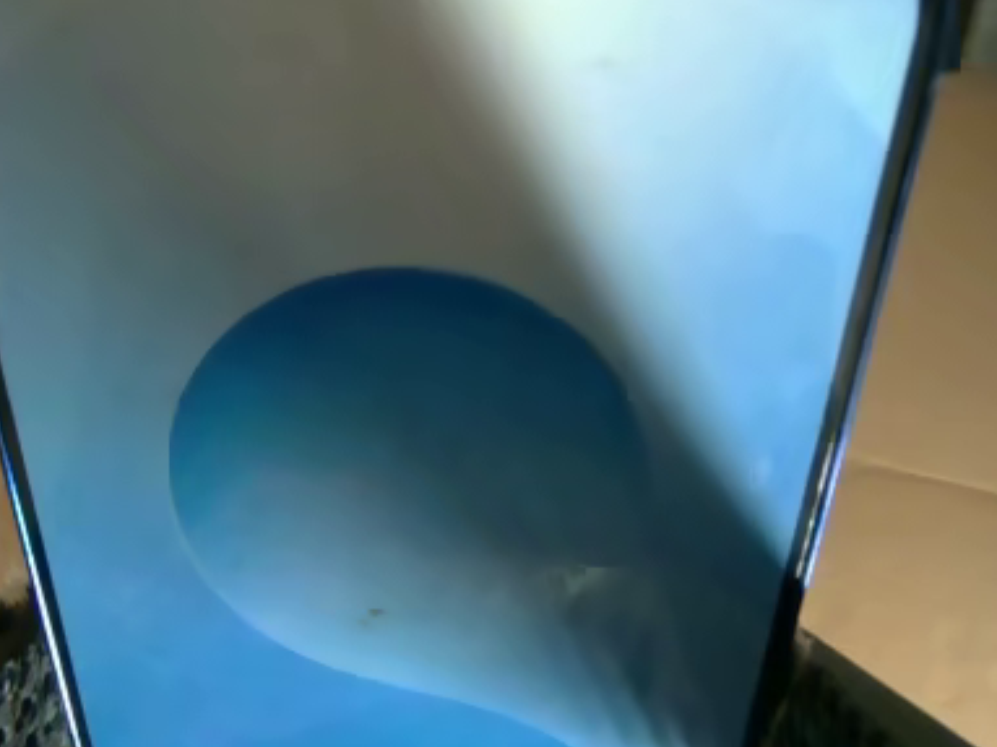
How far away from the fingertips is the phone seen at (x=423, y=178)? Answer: approx. 56 mm
